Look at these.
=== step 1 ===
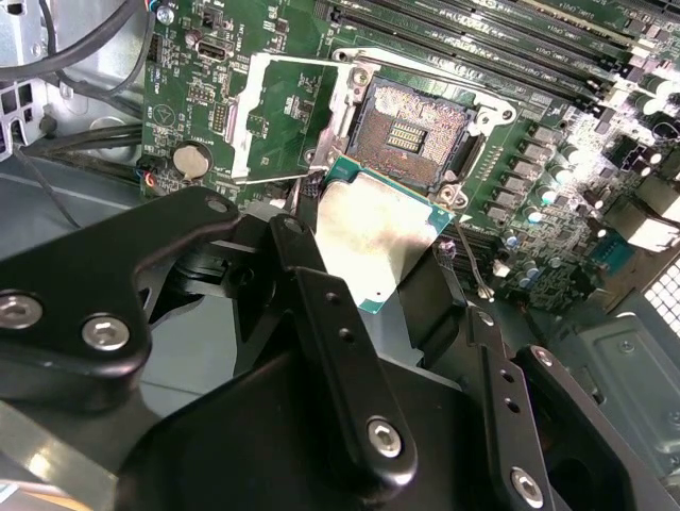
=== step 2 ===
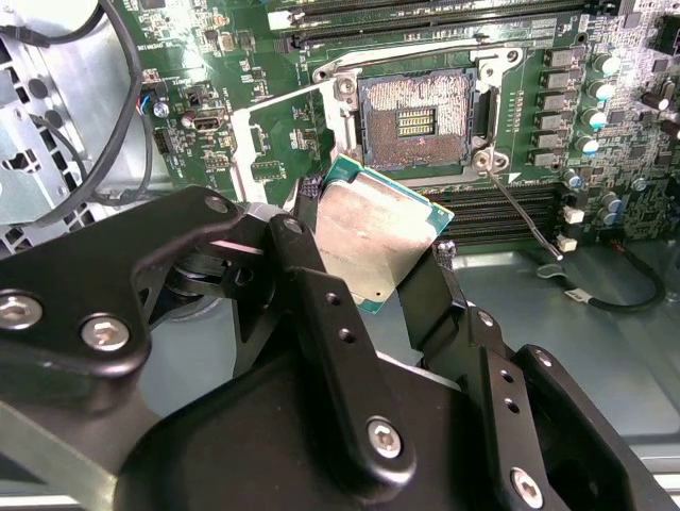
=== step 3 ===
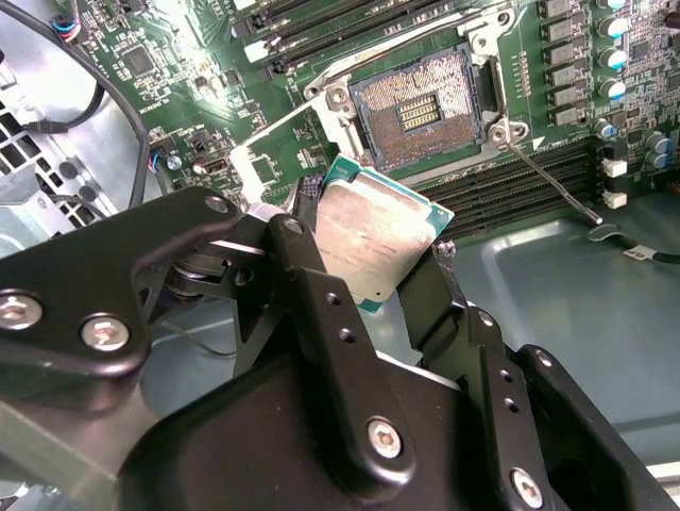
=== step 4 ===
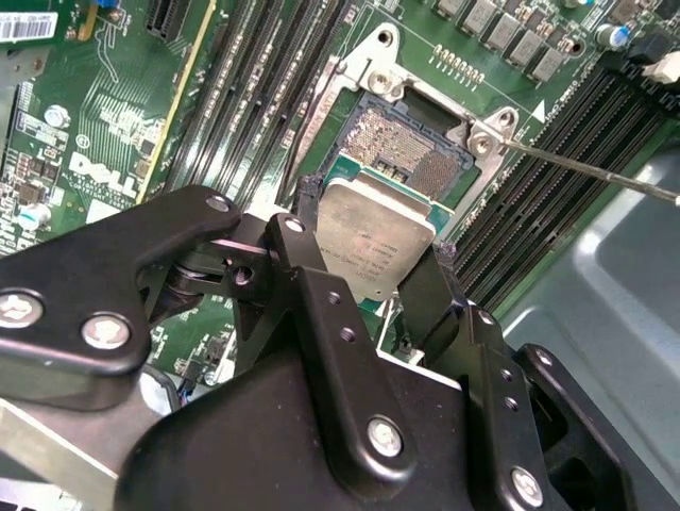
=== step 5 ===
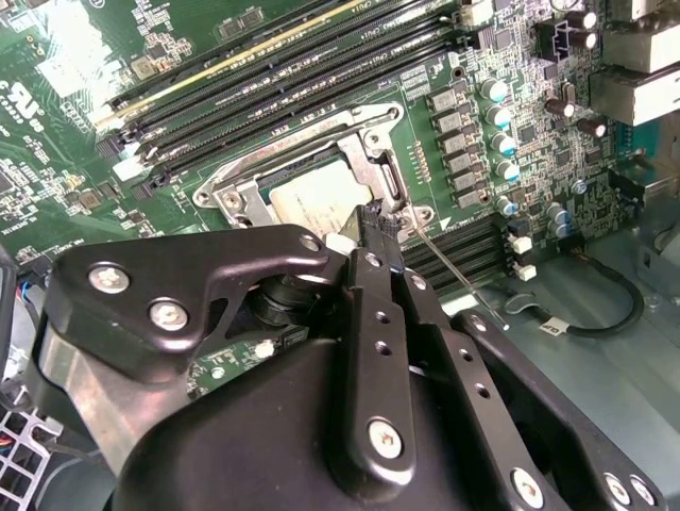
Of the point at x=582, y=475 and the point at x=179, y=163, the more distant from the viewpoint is the point at x=179, y=163.
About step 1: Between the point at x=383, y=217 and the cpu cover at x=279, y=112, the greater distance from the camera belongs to the cpu cover at x=279, y=112.
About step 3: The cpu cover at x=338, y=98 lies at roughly 20.8 centimetres from the camera.
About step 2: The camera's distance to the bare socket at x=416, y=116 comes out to 21.9 centimetres.
